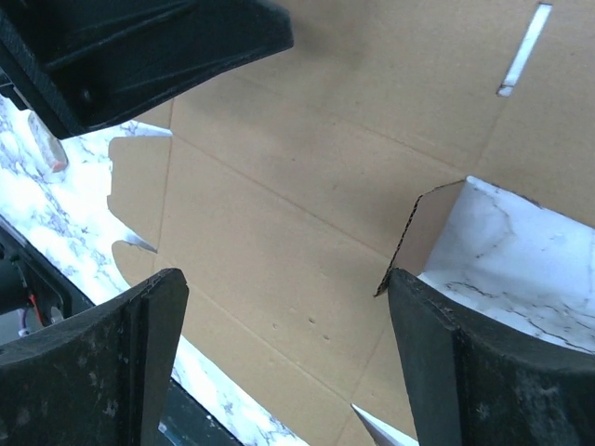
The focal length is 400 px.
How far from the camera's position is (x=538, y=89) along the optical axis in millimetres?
137

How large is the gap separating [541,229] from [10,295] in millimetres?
524

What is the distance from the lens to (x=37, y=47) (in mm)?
113

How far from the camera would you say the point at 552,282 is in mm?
148

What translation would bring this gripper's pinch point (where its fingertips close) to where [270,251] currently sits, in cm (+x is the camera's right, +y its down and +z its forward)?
(-1.1, -0.4, 8.3)

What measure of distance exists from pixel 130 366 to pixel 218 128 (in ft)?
0.526

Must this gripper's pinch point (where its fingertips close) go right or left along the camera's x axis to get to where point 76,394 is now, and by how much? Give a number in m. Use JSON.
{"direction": "left", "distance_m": 0.038}

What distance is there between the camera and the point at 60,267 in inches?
16.77

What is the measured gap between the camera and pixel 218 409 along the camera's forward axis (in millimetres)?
304

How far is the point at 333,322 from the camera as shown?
0.216 metres

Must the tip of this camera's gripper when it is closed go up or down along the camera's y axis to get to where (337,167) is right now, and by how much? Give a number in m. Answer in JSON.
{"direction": "up", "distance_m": 0.046}

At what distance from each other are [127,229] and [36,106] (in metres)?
0.213

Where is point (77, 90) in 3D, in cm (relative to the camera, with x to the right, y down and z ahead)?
(-7.0, -4.2, 12.8)

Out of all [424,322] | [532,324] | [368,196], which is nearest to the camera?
[424,322]

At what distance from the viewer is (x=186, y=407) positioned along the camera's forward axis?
33.3cm

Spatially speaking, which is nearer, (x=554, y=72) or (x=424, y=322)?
(x=424, y=322)

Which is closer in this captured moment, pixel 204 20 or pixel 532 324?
pixel 204 20

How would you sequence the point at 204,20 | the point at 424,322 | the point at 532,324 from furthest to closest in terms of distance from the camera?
1. the point at 532,324
2. the point at 204,20
3. the point at 424,322

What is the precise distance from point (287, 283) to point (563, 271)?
0.134 meters

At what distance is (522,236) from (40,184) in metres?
0.432

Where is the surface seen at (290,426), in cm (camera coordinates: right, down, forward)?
(-0.4, 13.2, 25.8)

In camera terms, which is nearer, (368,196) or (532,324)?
(532,324)

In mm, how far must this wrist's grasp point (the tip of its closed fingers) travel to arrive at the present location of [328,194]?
63

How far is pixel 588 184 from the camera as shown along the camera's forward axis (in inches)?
5.30

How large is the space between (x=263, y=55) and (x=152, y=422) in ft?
0.411

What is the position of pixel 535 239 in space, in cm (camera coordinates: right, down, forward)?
(8.8, 0.6, 14.8)

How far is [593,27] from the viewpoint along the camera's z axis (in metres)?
0.124
